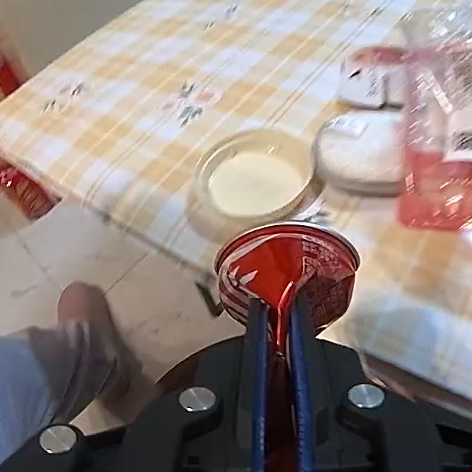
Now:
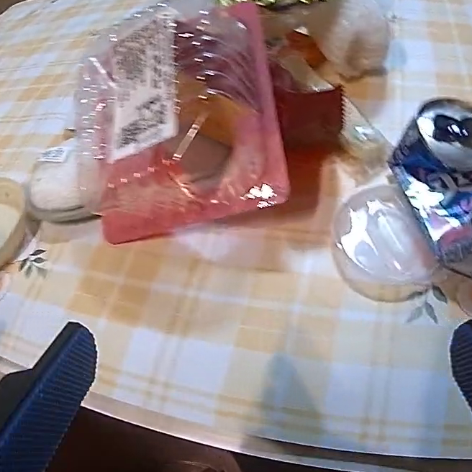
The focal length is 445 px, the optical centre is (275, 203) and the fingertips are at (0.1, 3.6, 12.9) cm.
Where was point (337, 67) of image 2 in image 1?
out of view
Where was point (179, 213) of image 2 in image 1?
out of view
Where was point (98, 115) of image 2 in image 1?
[431, 111]
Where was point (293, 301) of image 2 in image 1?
out of view
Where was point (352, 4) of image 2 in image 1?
out of view
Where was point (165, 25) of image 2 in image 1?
out of view
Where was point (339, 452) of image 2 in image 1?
out of view
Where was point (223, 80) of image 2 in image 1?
out of view
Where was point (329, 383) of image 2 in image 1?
out of view
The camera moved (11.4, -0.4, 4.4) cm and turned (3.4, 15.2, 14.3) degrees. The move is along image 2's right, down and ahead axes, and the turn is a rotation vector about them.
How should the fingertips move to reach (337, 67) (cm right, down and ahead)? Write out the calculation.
Match in image 1: out of view, so can't triangulate
Depth ≈ 32.8 cm
Right of the camera ≈ 4.8 cm
Down from the camera ≈ -10.4 cm
From the fingertips = (right, down, depth) - fingertips = (4.8, -10.4, 32.8) - (0.1, 3.6, 12.9) = (4.7, -14.0, 19.9) cm
Between the fingers? no
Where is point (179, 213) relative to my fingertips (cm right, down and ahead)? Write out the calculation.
Match in image 1: out of view, so can't triangulate
Depth ≈ 24.3 cm
Right of the camera = (x - centre x) × depth / focal length = (179 - 275) × 24.3 / 445 = -5.2 cm
Down from the camera = (y - centre y) × depth / focal length = (213 - 203) × 24.3 / 445 = 0.5 cm
From the fingertips = (right, down, depth) - fingertips = (-5.2, 0.5, 24.3) - (0.1, 3.6, 12.9) = (-5.3, -3.1, 11.4) cm
Between the fingers? no
